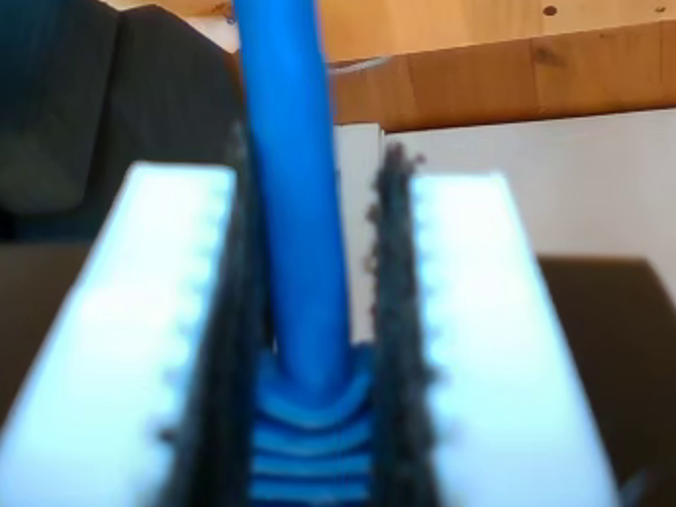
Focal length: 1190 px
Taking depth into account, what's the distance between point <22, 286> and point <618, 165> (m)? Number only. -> 2.180
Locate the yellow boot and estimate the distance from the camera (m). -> not in this picture
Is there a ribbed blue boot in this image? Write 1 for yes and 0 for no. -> 1
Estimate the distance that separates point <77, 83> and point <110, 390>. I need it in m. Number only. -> 1.007
